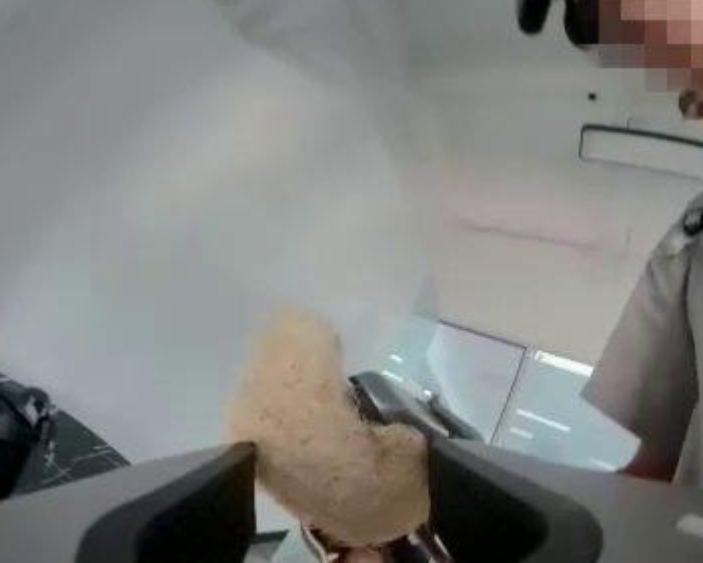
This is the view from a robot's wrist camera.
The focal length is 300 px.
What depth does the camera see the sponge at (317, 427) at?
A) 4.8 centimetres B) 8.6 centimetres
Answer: B
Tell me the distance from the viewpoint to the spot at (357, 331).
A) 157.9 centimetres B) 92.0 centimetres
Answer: A
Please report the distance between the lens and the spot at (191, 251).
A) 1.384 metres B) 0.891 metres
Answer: B
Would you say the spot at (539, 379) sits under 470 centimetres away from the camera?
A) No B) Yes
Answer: B
